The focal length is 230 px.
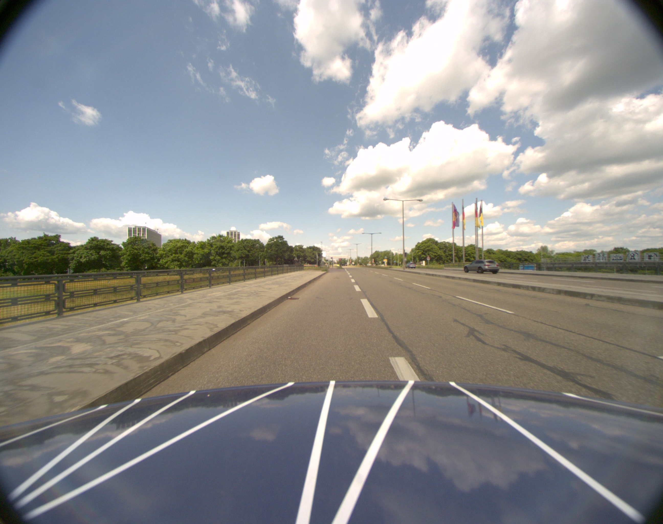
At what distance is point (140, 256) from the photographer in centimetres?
7286

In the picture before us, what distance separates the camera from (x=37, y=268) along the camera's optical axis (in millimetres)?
65148

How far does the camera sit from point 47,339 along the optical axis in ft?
15.0

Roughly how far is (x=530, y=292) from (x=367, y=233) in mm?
59540

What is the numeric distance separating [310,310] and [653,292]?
16581 mm

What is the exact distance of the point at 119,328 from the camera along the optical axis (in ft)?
17.7

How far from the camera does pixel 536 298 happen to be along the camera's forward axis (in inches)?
352

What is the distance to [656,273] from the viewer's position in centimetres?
1834

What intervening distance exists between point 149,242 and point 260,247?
119 ft

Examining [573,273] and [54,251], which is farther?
[54,251]

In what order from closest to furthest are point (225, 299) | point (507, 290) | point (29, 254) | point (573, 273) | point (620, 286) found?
point (225, 299) < point (507, 290) < point (620, 286) < point (573, 273) < point (29, 254)

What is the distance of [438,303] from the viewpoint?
8.88 m

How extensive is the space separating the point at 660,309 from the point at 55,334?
14274 mm

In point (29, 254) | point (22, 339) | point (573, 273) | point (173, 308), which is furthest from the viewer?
point (29, 254)

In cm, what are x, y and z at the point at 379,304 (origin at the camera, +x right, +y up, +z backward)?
(178, -153, -887)

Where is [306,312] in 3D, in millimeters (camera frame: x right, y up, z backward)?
(-900, -1633, -7956)

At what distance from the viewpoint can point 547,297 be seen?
9.01 metres

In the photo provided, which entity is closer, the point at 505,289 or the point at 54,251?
the point at 505,289

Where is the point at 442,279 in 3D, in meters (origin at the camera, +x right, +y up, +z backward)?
(8.69, -1.16, -18.37)

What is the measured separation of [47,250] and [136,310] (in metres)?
97.1

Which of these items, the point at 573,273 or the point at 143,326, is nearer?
the point at 143,326

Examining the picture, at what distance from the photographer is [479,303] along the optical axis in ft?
28.3

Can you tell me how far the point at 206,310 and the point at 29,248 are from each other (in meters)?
100.0
